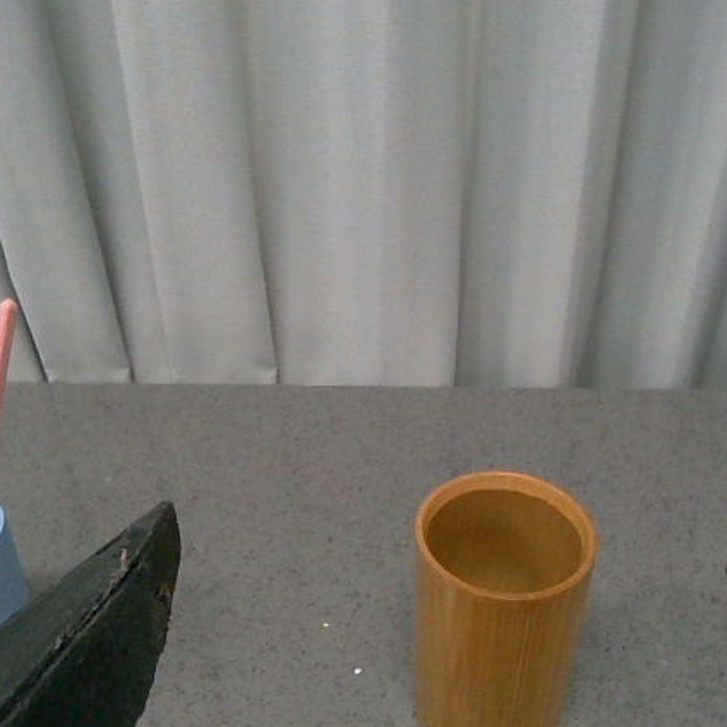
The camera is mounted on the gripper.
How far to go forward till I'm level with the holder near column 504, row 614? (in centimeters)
Around 12.3 centimeters to go.
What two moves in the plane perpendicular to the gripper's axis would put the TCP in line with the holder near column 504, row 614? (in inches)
It's 1.6 inches right and 6.6 inches down.
